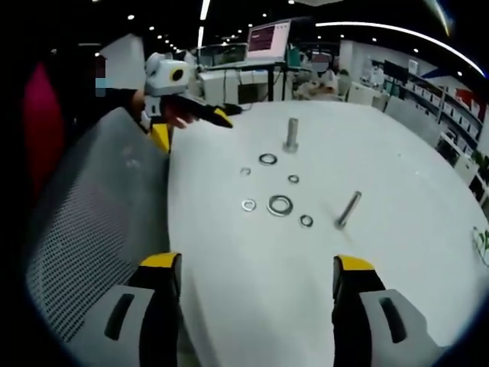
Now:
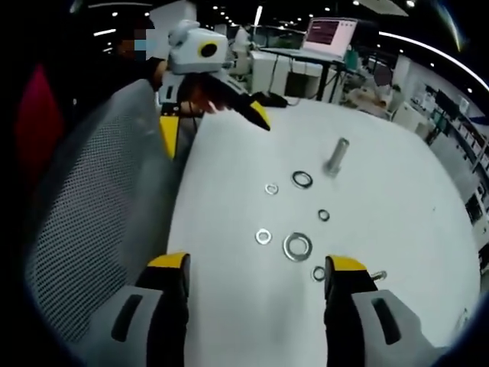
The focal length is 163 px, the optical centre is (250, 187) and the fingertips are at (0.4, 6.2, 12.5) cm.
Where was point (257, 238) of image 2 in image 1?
[243, 207]
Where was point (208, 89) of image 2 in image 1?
[177, 107]
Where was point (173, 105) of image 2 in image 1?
[158, 118]
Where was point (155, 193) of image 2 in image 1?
[149, 197]
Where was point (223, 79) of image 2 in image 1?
[188, 96]
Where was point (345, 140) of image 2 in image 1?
[294, 119]
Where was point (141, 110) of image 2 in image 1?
[126, 131]
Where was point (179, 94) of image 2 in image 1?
[161, 110]
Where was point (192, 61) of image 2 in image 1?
[166, 85]
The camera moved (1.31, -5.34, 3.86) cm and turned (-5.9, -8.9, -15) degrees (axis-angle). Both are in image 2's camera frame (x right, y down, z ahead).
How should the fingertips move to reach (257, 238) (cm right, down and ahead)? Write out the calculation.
In image 1: (243, 207)
Lens distortion: small
With the camera's turn undone = (243, 207) rotated by (5.9, 8.9, 15) degrees = (265, 191)
Parallax in y = 191 - 238 = -47 px
Pixels from centre = 191 - 187 = 4 px
Depth = (focal length * move down - pixels from centre * move ahead) / parallax = (163 * (-5.34) - 4 * 3.86) / (-47) = (-870.42 - 15.44) / (-47) = -885.86 / (-47) = 18.8 cm
Right of the camera ≈ 0.8 cm
Down from the camera ≈ 6.1 cm
From the fingertips = (right, down, depth) - fingertips = (0.8, 6.1, 18.8) - (0.4, 6.2, 12.5) = (0.4, -0.1, 6.3) cm
Between the fingers? no
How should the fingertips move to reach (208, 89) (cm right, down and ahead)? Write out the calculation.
In image 1: (177, 107)
Lens distortion: too large to triangulate
Estimated depth ≈ 22.1 cm
Right of the camera ≈ -6.8 cm
Down from the camera ≈ -15.6 cm
From the fingertips = (right, down, depth) - fingertips = (-6.8, -15.6, 22.1) - (0.4, 6.2, 12.5) = (-7.2, -21.8, 9.6) cm
Between the fingers? no
